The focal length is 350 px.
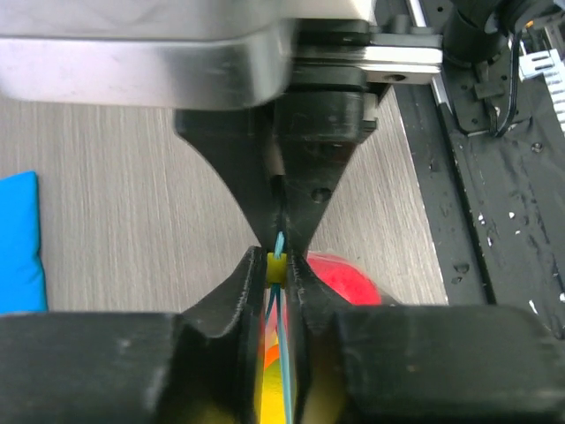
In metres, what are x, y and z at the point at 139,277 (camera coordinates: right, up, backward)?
(-0.168, -0.075, -0.404)

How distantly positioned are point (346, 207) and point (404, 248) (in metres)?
0.07

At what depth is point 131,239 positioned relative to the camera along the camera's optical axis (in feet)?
1.36

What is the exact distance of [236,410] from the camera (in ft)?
0.23

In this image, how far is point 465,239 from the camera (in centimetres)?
35.2

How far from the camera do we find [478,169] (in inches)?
14.09

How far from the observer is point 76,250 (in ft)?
1.40

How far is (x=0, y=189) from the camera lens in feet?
1.47

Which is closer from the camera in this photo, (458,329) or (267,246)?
(458,329)

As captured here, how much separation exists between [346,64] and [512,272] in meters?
0.33

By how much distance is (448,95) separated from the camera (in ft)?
1.22

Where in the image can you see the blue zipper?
(285, 374)

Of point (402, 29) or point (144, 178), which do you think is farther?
point (144, 178)

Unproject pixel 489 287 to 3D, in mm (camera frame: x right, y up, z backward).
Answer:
(203, -72, -337)

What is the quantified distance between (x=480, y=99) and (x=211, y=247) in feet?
1.09

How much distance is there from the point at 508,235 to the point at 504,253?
1.8cm

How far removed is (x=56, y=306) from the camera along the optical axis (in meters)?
0.42

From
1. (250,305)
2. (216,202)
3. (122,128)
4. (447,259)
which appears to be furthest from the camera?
(122,128)

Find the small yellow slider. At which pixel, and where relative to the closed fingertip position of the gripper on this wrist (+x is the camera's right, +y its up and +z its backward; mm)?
(276, 266), offset (1, -3, 10)
